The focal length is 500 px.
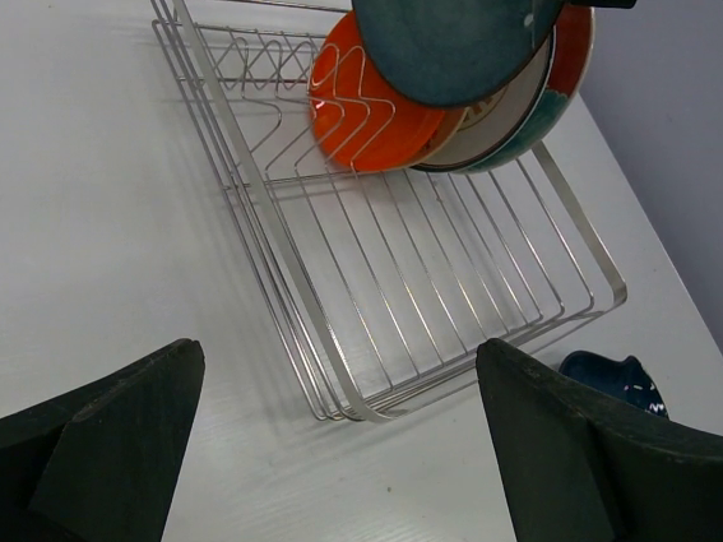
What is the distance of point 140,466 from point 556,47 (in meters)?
0.435

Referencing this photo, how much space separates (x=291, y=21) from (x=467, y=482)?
0.496 m

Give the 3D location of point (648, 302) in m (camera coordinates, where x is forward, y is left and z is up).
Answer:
(0.663, -0.384, -0.043)

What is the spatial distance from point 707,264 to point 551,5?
0.621 metres

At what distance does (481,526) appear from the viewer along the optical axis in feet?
1.301

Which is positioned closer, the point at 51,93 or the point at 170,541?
the point at 170,541

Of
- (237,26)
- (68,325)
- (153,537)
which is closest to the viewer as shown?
(153,537)

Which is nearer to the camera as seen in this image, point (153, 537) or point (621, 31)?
point (153, 537)

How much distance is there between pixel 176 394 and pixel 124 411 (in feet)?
0.093

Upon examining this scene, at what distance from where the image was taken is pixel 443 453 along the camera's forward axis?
40.9 centimetres

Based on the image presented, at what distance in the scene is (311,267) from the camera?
0.423 meters

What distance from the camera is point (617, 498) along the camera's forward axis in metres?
0.070

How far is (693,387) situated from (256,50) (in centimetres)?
65.9

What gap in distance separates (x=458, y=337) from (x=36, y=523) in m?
0.421

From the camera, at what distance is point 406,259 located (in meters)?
0.479

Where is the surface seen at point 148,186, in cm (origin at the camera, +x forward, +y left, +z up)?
(38.3, 16.4, 6.4)

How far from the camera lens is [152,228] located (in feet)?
1.212

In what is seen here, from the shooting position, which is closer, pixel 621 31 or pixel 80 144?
pixel 80 144

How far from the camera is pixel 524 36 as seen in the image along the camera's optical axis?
13.50 inches

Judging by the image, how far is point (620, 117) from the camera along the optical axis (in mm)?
855

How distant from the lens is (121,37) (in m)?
0.432

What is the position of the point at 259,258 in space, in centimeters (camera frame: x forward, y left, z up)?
(40.3, 8.2, 1.0)

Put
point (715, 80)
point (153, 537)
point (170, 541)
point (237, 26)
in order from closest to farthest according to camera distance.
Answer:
point (153, 537)
point (170, 541)
point (237, 26)
point (715, 80)
